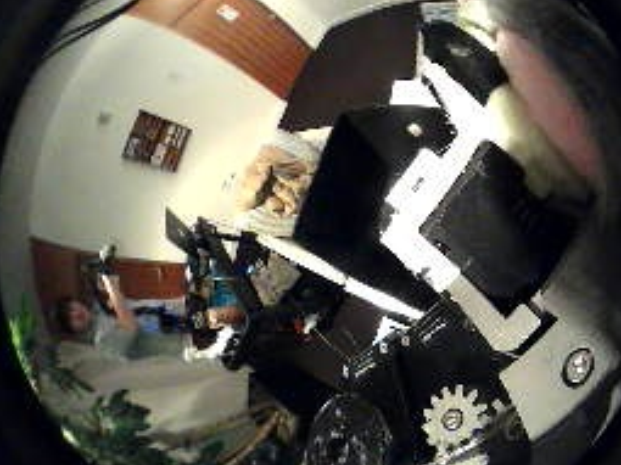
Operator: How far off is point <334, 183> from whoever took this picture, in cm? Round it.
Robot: 38 centimeters
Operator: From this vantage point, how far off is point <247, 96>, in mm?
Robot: 2123 millimeters
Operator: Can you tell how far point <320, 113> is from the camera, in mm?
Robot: 2042 millimeters
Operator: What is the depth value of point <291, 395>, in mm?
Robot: 1098 millimeters
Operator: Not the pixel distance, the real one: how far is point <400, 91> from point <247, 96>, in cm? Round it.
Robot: 242 centimeters
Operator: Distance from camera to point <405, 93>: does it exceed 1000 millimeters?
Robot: no
